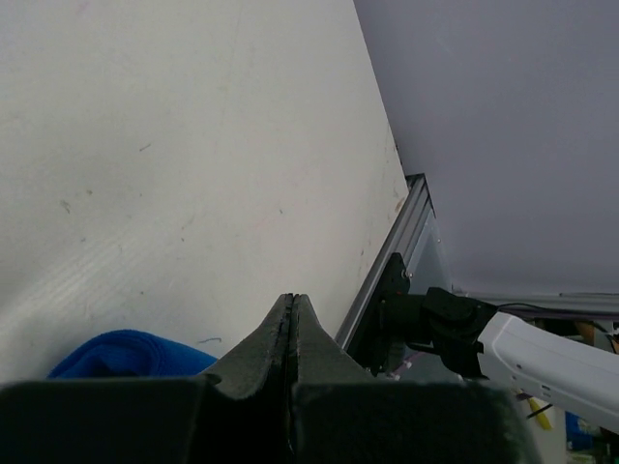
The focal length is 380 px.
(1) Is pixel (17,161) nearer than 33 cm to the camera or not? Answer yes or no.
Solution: yes
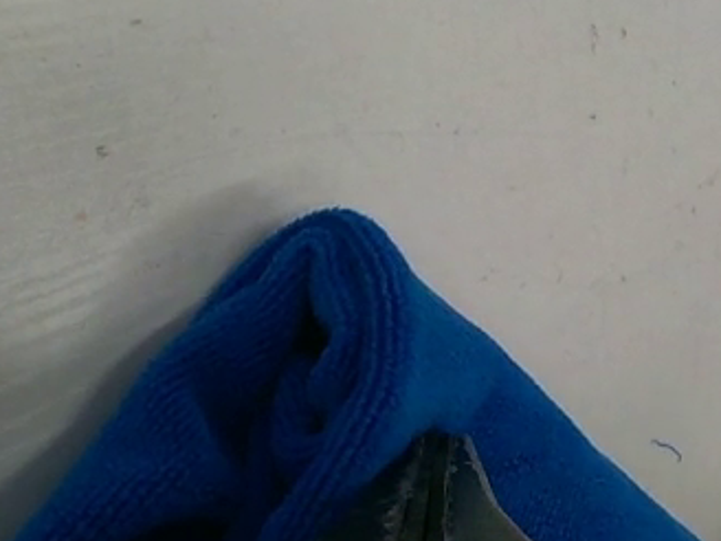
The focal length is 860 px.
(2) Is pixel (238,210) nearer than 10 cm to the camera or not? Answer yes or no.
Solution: no
